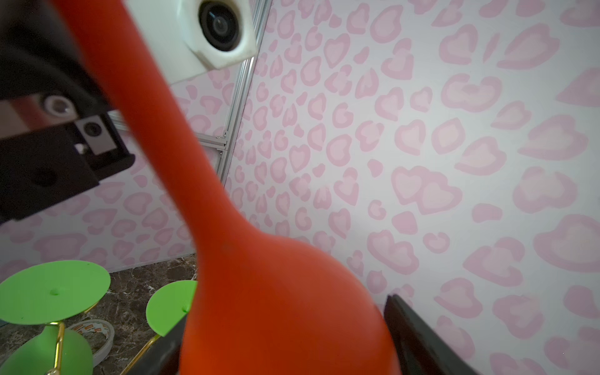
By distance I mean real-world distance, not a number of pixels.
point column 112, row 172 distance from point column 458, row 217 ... 46 cm
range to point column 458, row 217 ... 36 cm
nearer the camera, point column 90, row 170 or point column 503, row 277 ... Point column 90, row 170
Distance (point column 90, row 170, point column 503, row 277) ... 49 cm
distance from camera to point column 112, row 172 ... 10 cm
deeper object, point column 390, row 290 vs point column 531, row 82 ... Point column 390, row 290
